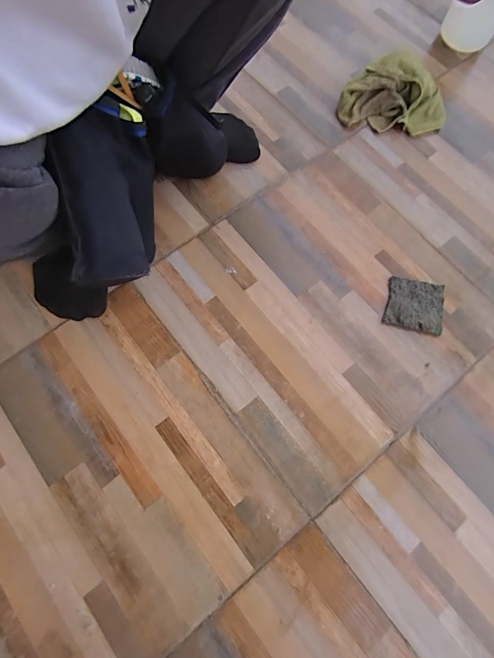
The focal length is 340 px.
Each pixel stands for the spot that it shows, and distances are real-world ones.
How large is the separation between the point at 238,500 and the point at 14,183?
0.384 metres

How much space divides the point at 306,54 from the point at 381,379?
633mm

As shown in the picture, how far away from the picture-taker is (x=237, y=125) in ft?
1.881

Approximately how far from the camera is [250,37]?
390 millimetres

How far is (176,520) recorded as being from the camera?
1.333 feet

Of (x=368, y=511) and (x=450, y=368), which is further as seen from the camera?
(x=450, y=368)

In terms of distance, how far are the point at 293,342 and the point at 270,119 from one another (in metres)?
0.410

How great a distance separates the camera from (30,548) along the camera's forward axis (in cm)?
39.4

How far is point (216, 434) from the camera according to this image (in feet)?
1.432

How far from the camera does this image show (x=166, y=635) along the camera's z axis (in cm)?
37.3

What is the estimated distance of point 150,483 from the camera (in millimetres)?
417

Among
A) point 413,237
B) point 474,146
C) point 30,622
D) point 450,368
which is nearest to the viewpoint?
point 30,622

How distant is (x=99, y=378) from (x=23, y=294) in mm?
166

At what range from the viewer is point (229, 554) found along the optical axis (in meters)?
0.399

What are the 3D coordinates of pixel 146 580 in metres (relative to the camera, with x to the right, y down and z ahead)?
(-0.114, 0.285, 0.389)

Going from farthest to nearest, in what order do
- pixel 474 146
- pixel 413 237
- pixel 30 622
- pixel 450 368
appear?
pixel 474 146, pixel 413 237, pixel 450 368, pixel 30 622

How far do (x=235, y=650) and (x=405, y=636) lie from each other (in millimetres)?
187

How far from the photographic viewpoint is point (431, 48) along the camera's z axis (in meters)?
0.701

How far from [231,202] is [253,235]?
71mm

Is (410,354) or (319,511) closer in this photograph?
(319,511)

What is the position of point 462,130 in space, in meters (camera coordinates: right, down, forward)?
(0.382, -0.353, 0.608)

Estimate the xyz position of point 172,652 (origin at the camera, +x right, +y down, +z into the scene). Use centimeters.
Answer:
(-7.9, 34.7, 36.8)

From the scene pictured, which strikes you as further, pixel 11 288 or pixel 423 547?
pixel 11 288
